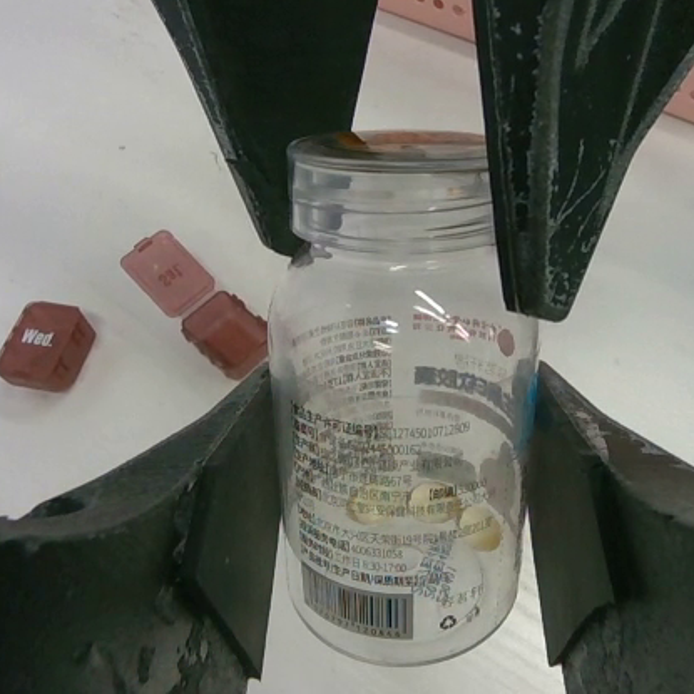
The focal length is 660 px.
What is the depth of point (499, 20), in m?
0.071
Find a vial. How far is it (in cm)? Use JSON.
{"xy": [403, 363], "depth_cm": 10.2}
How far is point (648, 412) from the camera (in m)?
0.307
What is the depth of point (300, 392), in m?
0.109
